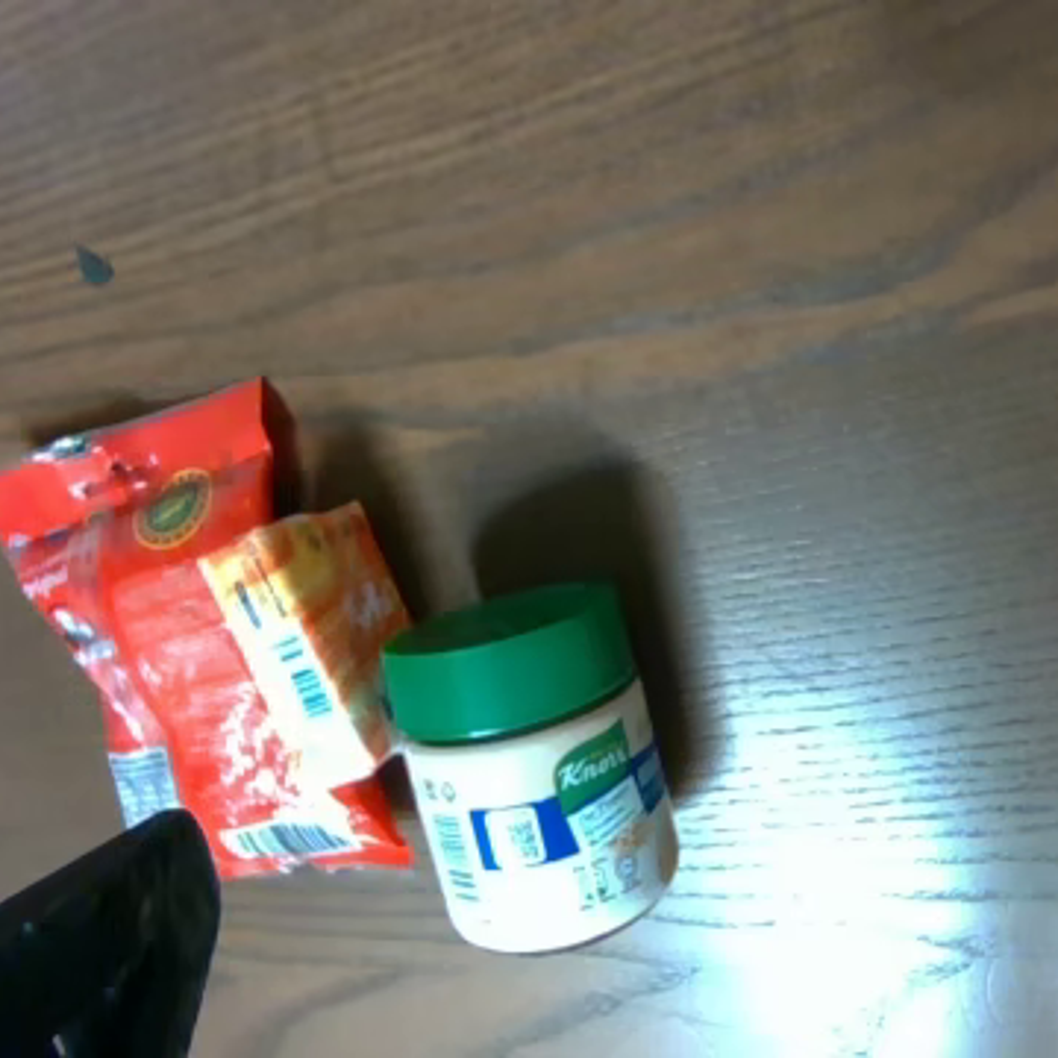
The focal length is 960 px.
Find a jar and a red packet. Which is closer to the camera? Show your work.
Jar: at (512, 677), depth ≈ 23.1 cm
Red packet: at (127, 501), depth ≈ 30.8 cm
Depths: 23.1 < 30.8
Closer: jar
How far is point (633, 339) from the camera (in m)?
0.27
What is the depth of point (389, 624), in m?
0.29
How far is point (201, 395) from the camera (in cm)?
31.2
